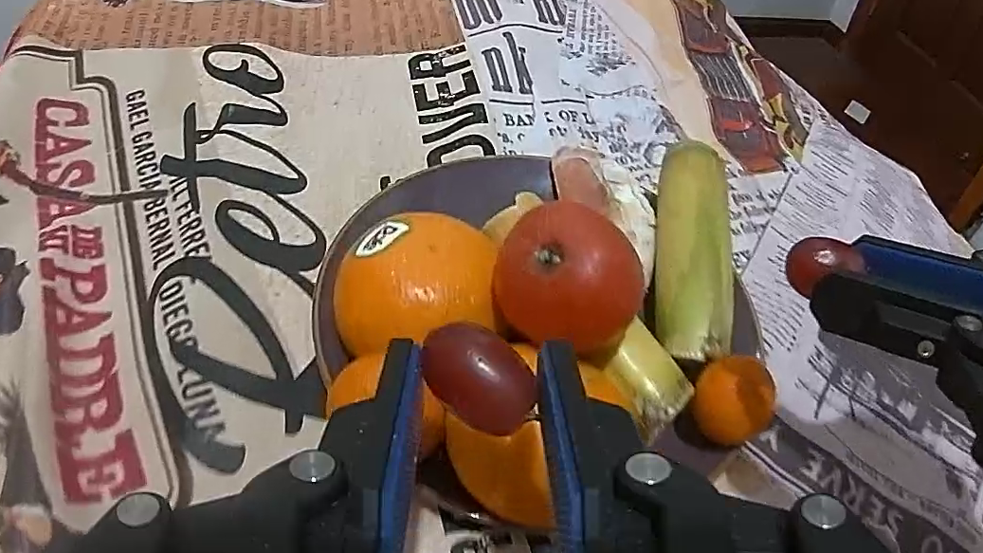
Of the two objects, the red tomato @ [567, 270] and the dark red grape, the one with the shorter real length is the dark red grape.
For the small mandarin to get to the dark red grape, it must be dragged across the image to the left.
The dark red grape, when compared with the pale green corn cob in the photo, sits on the left.
